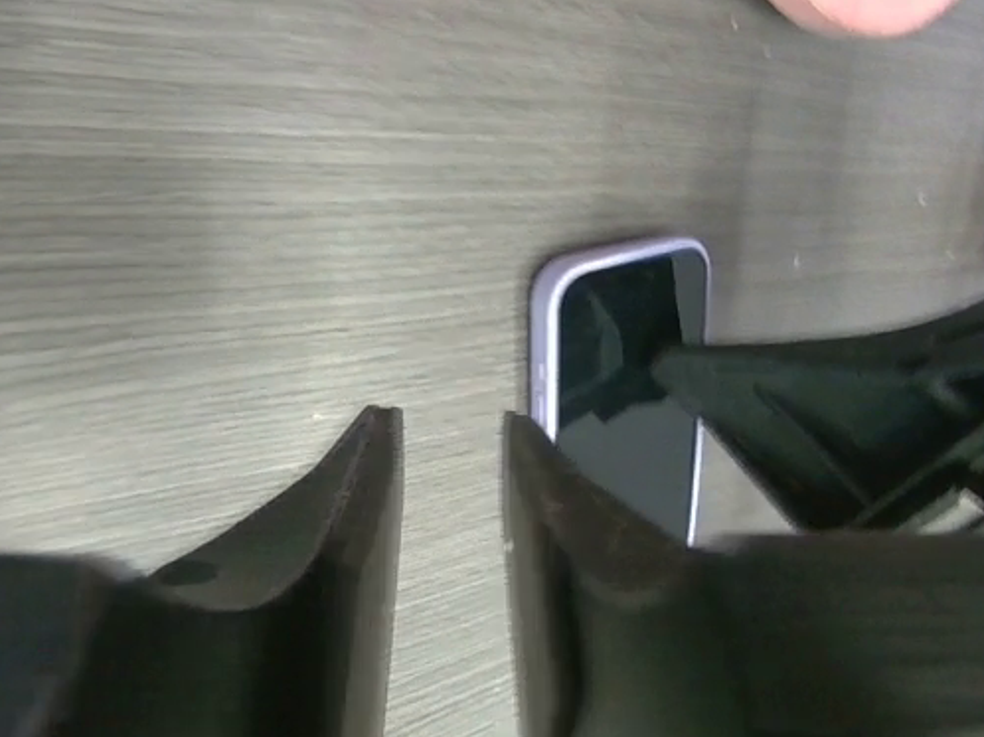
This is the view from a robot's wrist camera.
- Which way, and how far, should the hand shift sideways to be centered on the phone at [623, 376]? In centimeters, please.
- Right: 5.9cm
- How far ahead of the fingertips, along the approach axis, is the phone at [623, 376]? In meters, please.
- Approx. 0.081m
